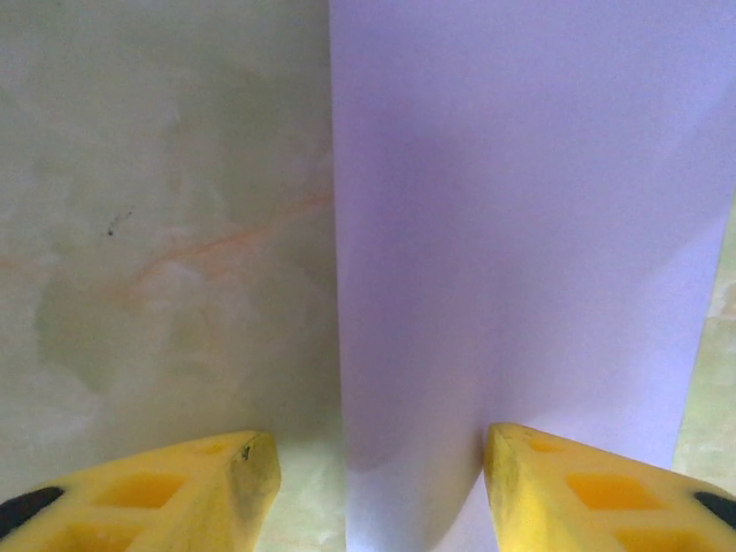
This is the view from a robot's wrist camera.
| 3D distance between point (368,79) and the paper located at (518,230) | 40 mm |
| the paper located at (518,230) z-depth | 89 mm |
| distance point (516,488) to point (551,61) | 75 mm |
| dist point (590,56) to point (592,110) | 10 mm |
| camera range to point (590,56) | 82 mm |
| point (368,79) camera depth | 75 mm |
